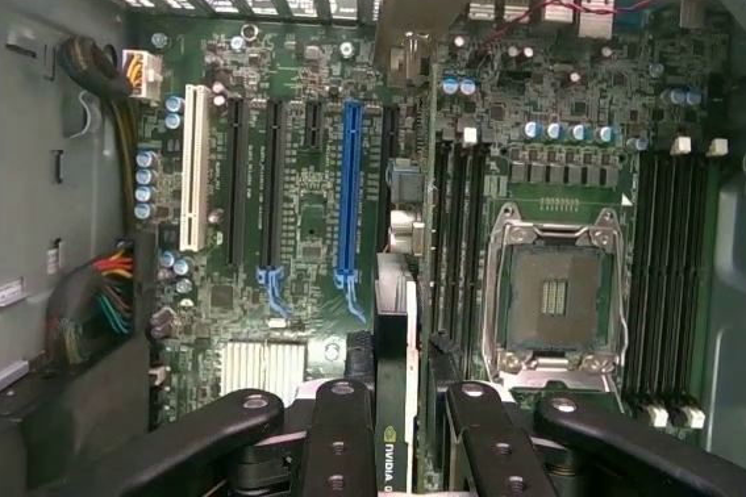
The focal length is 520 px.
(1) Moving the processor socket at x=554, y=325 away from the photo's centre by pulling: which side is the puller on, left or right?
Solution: right
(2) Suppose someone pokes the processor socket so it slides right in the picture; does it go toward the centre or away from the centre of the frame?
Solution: away from the centre
